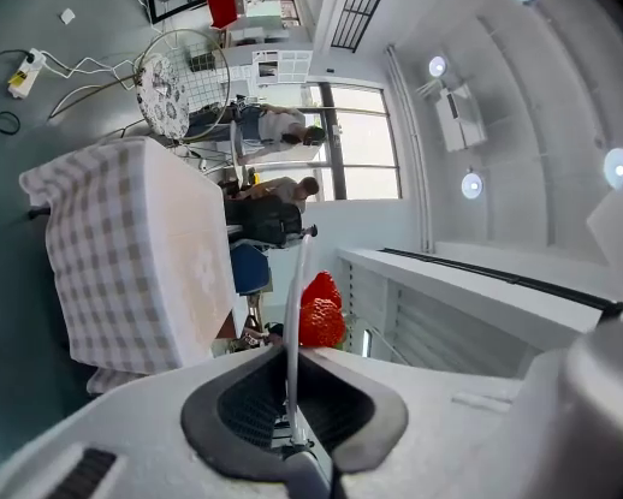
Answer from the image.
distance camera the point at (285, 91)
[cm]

around 397 cm

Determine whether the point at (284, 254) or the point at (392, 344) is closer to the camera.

the point at (392, 344)

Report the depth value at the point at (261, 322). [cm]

around 376 cm

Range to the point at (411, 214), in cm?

around 469 cm

